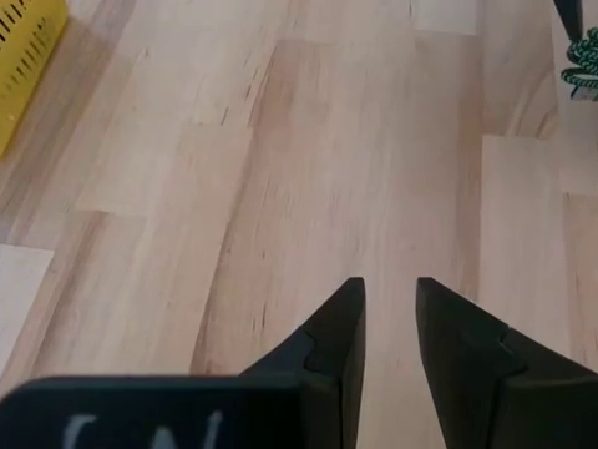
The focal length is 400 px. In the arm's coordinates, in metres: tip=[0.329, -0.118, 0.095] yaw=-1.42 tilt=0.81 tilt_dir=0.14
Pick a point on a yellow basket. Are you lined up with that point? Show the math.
Yellow basket: pixel (10, 30)
Going straight down, the gripper lands at: (375, 356)
Gap right in the picture ≈ -0.213 m
Gap up in the picture ≈ 0.176 m
Picture right, in the arm's axes = (cos(yaw), sin(yaw)) = (cos(-1.42), sin(-1.42)) = (0.150, -0.989)
Picture up, in the arm's axes = (-sin(yaw), cos(yaw)) = (0.989, 0.150)
Move = gap right × picture right + gap up × picture up = -0.213 × (0.150, -0.989) + 0.176 × (0.989, 0.150) = (0.142, 0.237) m
Goal = tip + move = (0.329, -0.118) + (0.142, 0.237) = (0.471, 0.119) m
Length of the move = √(0.142² + 0.237²) = 0.276 m
Lined up (within 0.02 m)? 0.276 ≥ 0.02, so no
